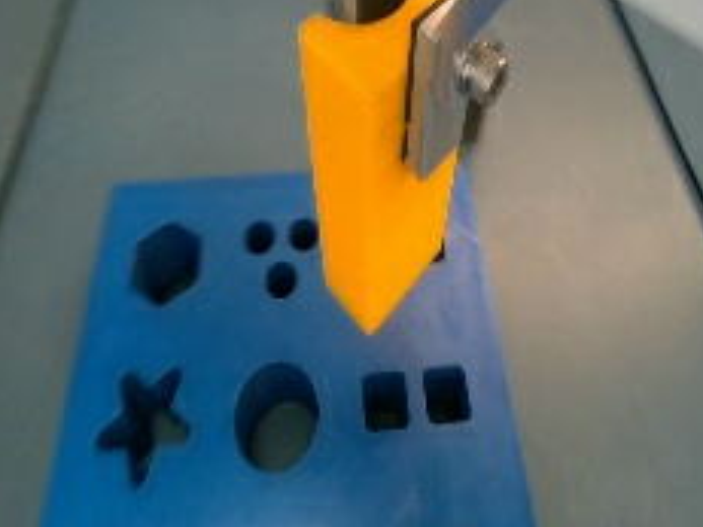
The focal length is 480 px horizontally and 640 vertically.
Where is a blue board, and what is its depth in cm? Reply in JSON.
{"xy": [211, 309], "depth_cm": 26.6}
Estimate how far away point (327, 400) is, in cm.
24.7
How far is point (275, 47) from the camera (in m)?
0.435
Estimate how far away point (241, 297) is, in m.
0.270
